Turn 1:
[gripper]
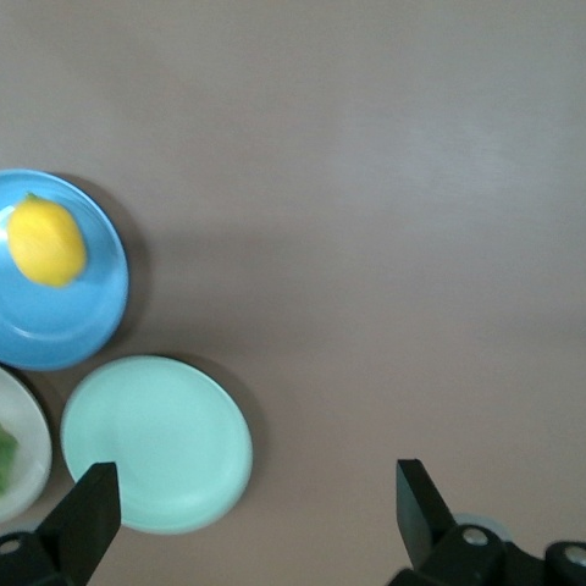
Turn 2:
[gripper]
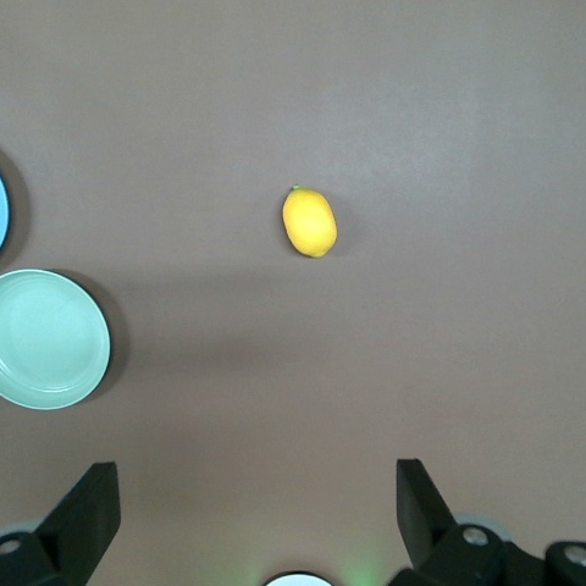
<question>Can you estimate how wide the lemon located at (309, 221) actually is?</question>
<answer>About 62 mm</answer>
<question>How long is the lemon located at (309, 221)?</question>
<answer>About 88 mm</answer>
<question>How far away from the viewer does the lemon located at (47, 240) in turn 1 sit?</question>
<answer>About 425 mm</answer>
